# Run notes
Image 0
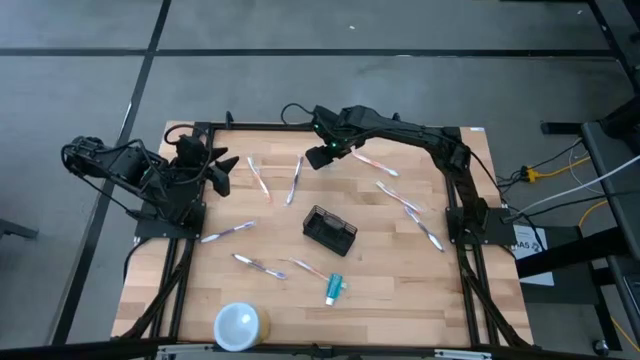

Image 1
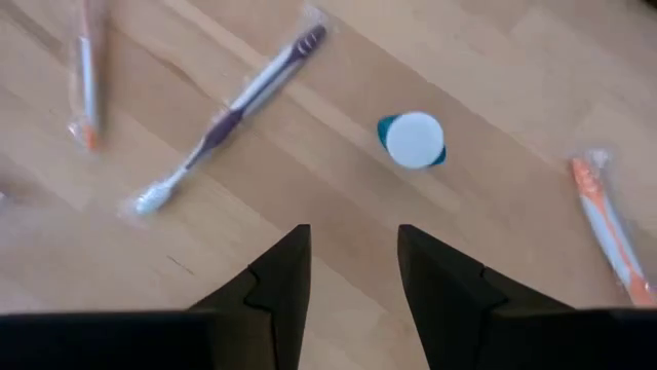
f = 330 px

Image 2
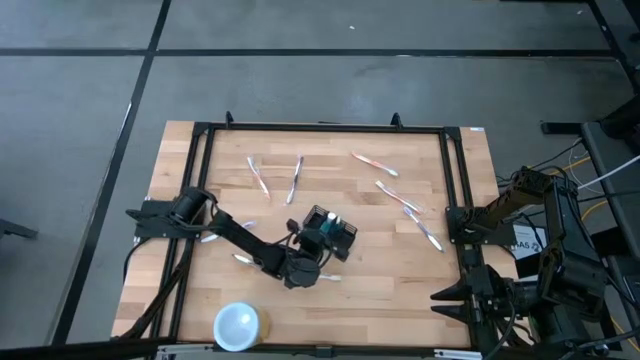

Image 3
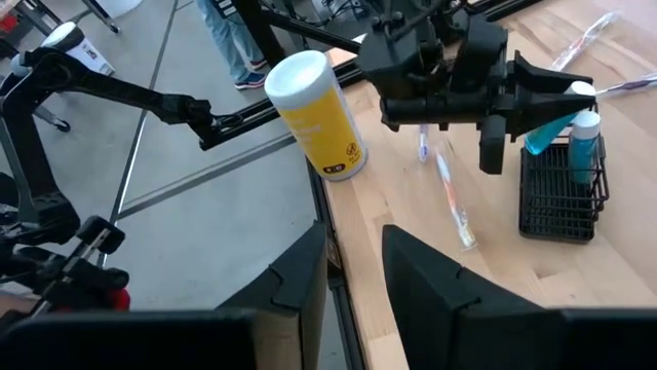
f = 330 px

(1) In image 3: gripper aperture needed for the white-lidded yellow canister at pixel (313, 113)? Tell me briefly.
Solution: The white-lidded yellow canister at pixel (313, 113) is approximately 0.100m in width.
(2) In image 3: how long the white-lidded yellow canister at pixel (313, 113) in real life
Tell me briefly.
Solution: Taking its longest dimension, the white-lidded yellow canister at pixel (313, 113) measures about 0.232m.
